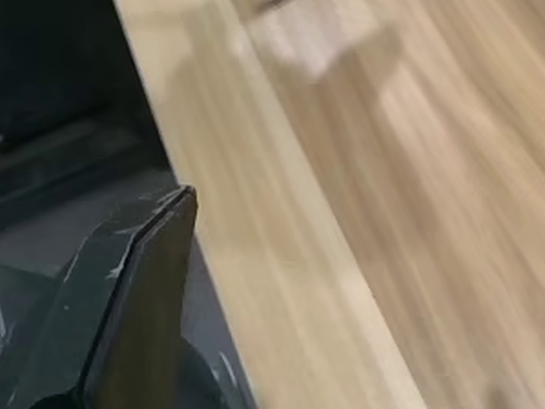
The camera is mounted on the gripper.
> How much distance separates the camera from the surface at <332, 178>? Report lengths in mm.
293 mm
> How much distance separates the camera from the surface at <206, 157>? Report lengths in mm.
312 mm
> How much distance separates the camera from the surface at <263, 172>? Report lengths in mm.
302 mm
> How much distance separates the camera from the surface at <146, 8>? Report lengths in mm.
363 mm
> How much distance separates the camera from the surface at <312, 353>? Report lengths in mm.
261 mm
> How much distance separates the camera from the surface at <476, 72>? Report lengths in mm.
301 mm
